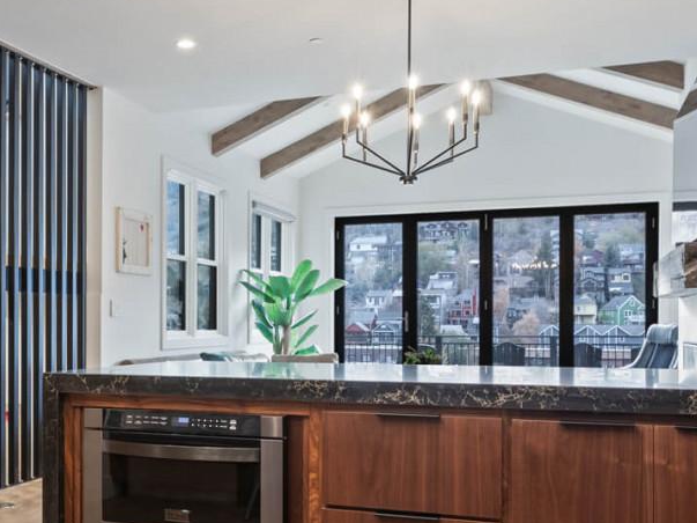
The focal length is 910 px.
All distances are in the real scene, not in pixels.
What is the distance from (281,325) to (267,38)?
12.3ft

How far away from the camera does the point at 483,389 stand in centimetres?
198

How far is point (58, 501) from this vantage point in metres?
2.26

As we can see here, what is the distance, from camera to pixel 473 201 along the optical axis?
949cm

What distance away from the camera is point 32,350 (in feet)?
16.9

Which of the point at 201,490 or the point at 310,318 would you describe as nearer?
the point at 201,490

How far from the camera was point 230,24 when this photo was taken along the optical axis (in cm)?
455

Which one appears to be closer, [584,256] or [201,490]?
[201,490]

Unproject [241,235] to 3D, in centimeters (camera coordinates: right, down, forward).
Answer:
(-103, -23, 840)

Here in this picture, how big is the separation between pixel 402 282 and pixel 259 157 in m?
2.12

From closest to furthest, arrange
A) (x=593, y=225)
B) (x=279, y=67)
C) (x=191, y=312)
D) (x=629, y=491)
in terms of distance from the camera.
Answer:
(x=629, y=491) → (x=279, y=67) → (x=191, y=312) → (x=593, y=225)

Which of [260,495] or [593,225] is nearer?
[260,495]

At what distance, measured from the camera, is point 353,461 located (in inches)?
81.4

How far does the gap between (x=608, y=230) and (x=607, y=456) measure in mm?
7609

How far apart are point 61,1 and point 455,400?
3.05 metres

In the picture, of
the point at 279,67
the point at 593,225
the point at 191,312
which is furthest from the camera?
the point at 593,225

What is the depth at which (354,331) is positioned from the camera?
9926mm

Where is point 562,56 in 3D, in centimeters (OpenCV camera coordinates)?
(115, -113, 535)

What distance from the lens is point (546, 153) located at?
30.7ft

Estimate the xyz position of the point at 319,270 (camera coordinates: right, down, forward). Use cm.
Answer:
(-36, 11, 995)

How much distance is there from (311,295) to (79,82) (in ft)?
11.3

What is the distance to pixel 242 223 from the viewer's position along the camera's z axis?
8.41 meters

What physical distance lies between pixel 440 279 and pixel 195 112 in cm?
357
